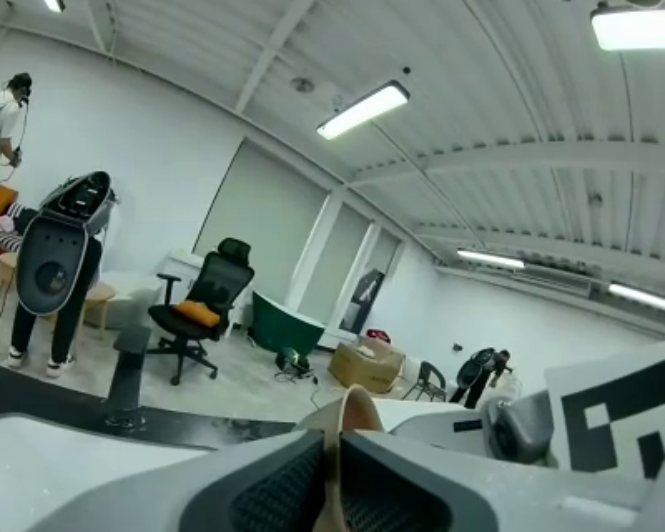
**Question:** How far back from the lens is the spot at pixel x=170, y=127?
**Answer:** 2.73 m

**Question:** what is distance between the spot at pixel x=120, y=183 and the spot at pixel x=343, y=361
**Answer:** 3.64 m

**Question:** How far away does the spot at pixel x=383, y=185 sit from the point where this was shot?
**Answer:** 3.95 m

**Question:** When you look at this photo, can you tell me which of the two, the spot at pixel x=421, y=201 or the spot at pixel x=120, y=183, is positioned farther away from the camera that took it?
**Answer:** the spot at pixel x=421, y=201

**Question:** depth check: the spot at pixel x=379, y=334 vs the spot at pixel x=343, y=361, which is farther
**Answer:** the spot at pixel x=379, y=334

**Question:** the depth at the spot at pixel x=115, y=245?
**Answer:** 2.49 m

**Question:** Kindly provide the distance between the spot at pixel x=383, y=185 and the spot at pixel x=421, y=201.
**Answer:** 0.66 m

